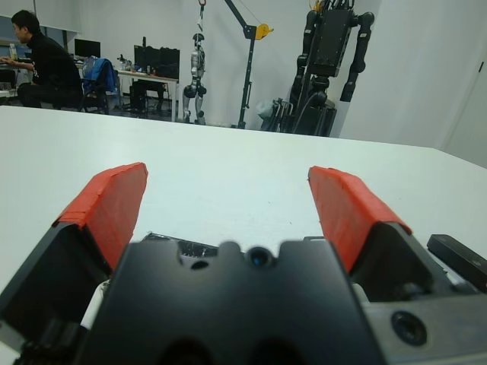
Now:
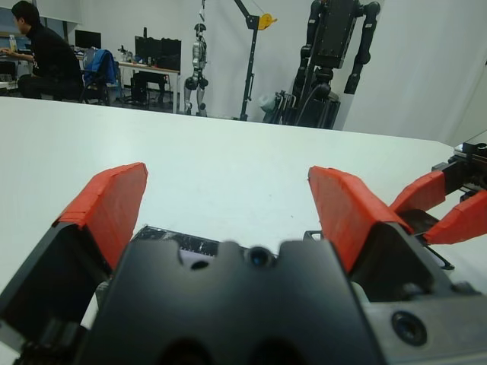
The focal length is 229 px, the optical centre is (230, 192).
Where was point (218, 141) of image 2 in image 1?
[217, 149]
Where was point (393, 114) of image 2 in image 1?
[389, 121]
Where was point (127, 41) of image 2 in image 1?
[126, 50]
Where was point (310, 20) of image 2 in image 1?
[306, 30]
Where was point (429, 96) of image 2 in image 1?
[424, 103]
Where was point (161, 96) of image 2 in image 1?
[160, 104]
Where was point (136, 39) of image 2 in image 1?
[135, 48]
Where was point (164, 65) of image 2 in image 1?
[163, 74]
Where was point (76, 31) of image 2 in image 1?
[75, 40]
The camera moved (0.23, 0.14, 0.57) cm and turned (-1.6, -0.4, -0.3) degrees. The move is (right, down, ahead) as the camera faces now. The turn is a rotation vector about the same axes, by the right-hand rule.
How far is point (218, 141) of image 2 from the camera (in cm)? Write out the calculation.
Match in image 1: (217, 149)
Lens distortion: small
Without the rotation = (217, 149) rotated by (1.6, 0.4, 0.3) degrees = (219, 142)
Shift in x = 219 - 218 = 1 px, too small to triangulate
Depth ≈ 44.8 cm
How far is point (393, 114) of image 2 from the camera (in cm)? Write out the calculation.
Match in image 1: (389, 121)
Lens distortion: small
Without the rotation = (389, 121) rotated by (1.6, 0.4, 0.3) degrees = (393, 114)
Shift in x = 393 - 393 = 0 px, too small to triangulate
Depth ≈ 268.8 cm
